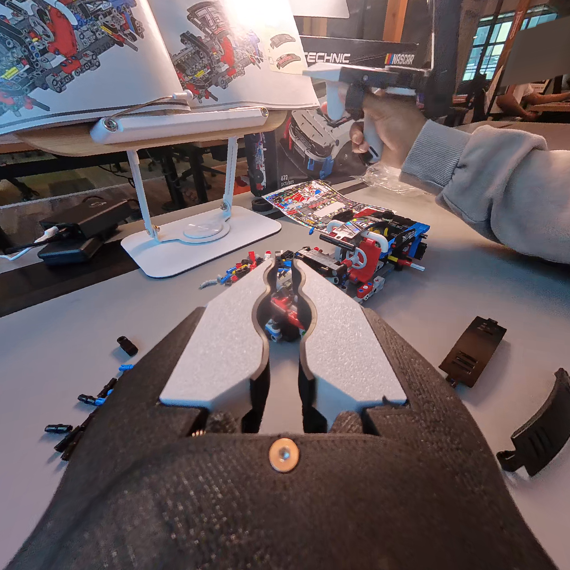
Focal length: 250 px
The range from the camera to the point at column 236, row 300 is 100 mm.
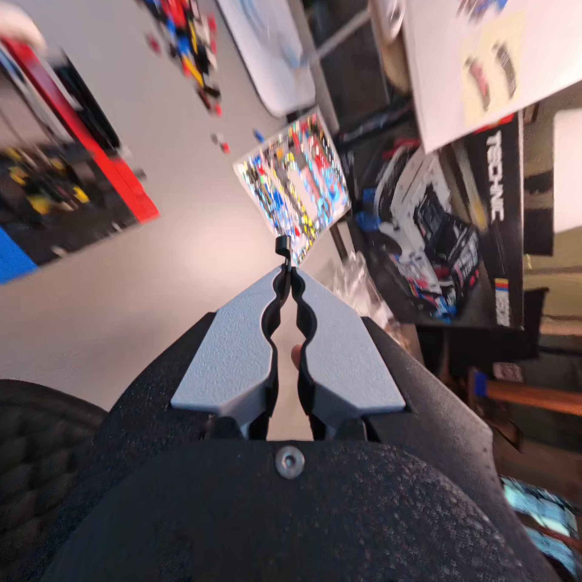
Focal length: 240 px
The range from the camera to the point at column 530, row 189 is 398 mm.
